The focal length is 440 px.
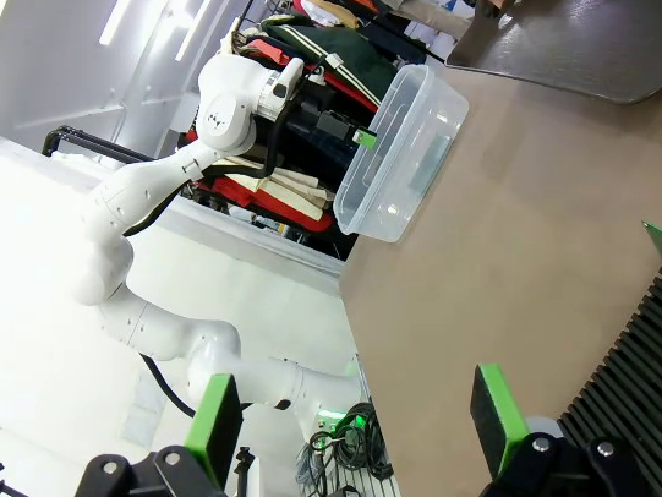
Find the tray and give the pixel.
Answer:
[592,23]

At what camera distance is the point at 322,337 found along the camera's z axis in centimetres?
220.5

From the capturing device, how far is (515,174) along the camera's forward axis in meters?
0.525

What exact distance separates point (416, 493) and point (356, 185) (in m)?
0.612

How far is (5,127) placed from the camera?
1969 mm

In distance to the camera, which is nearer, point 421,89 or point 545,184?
point 545,184

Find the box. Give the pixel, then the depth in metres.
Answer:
(403, 152), 0.710 metres

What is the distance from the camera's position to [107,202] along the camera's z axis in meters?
0.694

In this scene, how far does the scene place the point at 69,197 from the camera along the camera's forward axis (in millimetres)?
1780

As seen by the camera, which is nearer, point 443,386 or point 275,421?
point 443,386

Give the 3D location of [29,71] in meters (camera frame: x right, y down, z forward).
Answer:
(-1.737, -1.013, 1.985)

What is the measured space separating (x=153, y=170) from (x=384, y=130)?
1.470ft

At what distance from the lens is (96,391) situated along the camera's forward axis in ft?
6.985

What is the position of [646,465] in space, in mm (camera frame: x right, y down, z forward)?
(201, 140, 207)

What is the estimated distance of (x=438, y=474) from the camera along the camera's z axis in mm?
435

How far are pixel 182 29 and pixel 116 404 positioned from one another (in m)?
4.001

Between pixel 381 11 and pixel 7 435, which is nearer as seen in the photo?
pixel 7 435

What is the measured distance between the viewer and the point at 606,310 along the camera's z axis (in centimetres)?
32.0

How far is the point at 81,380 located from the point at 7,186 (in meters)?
1.095
